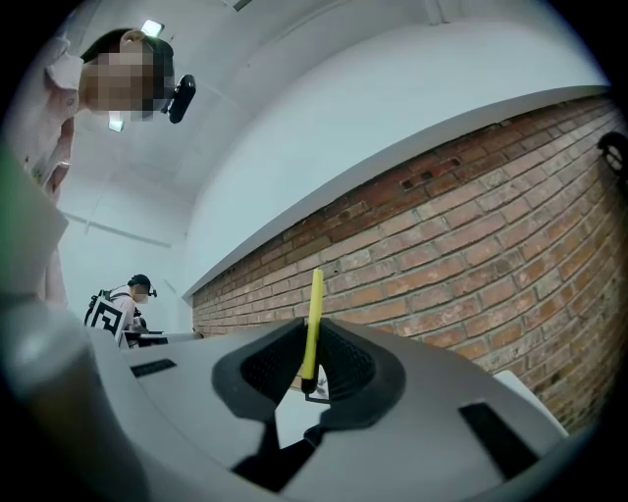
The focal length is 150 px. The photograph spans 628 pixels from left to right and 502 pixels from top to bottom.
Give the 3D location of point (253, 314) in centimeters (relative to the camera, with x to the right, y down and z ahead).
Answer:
(-32.9, 35.0, 71.7)

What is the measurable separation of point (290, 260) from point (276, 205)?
24.3cm

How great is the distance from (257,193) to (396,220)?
0.63m

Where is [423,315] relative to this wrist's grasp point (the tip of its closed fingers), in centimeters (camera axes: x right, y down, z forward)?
(29.5, 12.4, 21.6)

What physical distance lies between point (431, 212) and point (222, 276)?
1.31m

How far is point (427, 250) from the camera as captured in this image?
1.163ft

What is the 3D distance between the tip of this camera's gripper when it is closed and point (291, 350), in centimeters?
2.6

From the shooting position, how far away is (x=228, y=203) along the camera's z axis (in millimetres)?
927

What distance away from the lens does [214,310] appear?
1.03 m

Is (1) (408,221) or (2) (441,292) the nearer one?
(2) (441,292)

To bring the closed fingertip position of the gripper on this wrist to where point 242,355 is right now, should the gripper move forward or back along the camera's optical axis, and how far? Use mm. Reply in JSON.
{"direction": "back", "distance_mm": 51}

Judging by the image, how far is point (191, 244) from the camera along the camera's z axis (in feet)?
4.71

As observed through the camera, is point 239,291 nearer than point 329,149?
No

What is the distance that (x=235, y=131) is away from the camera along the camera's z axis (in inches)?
56.56

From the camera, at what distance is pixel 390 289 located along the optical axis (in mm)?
391

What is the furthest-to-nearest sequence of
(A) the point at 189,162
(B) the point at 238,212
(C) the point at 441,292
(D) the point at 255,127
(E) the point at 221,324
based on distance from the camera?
(A) the point at 189,162, (D) the point at 255,127, (E) the point at 221,324, (B) the point at 238,212, (C) the point at 441,292

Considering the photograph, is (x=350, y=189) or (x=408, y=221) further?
(x=350, y=189)

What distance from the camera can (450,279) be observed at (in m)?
0.30

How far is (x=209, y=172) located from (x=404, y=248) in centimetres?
264.6

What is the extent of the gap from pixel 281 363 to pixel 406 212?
0.49 m

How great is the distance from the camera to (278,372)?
75 millimetres

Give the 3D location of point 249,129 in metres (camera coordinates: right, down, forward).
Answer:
(-0.697, -1.268, 1.244)

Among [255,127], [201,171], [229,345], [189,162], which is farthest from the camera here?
[201,171]

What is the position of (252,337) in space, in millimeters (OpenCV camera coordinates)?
(-35, 50, 72)

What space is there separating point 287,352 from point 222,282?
1.18m

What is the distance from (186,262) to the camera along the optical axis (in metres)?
1.44

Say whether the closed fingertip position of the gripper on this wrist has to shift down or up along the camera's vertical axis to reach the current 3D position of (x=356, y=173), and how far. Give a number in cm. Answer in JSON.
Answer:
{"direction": "up", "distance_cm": 28.9}
